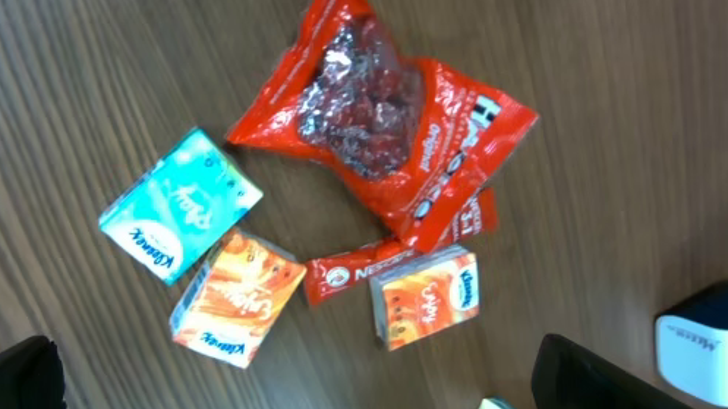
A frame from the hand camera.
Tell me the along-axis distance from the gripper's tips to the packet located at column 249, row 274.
6.2 in.
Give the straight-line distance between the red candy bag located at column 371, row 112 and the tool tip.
7.6 in.
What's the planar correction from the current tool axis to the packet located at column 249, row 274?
Left by 1.1 in and down by 3.6 in.
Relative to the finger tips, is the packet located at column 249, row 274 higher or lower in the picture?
Higher.
